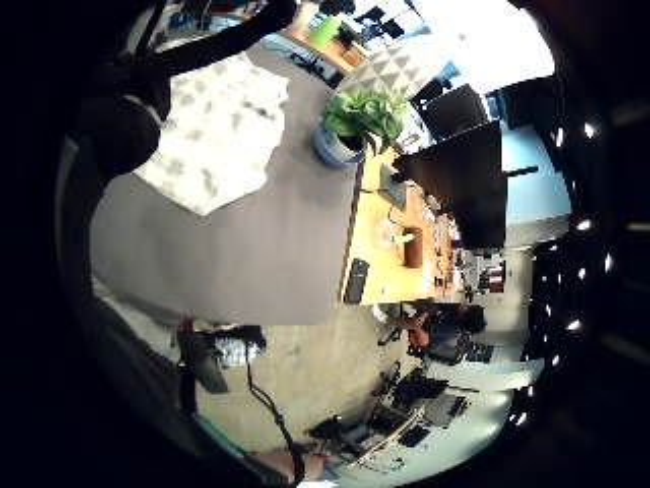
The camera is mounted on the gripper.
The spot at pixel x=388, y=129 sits 23.4 cm from the camera.
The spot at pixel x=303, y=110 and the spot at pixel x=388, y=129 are 24.8 cm apart.
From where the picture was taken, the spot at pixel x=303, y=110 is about 35.6 cm away.
